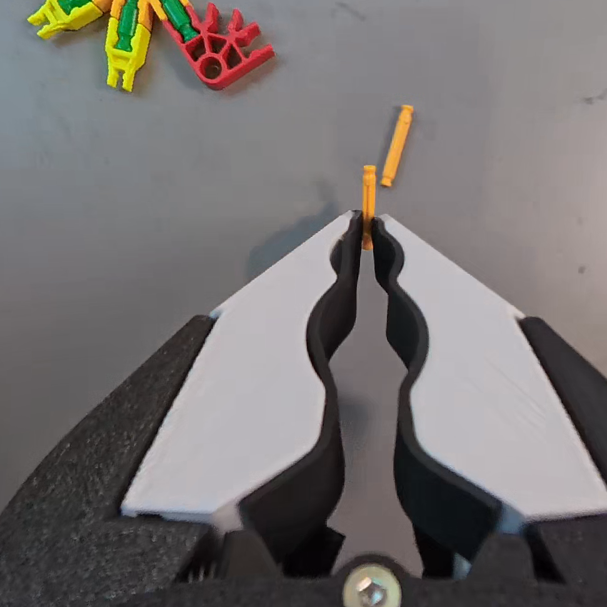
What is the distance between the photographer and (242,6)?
0.155 metres

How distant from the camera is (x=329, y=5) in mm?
151

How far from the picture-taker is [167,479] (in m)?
0.072

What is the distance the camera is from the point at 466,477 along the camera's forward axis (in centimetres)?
6.7

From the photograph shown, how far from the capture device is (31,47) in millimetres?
165

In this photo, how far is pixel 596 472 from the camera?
65 mm

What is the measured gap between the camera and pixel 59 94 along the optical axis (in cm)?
16.6

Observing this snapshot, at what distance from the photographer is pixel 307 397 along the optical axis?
3.20 inches
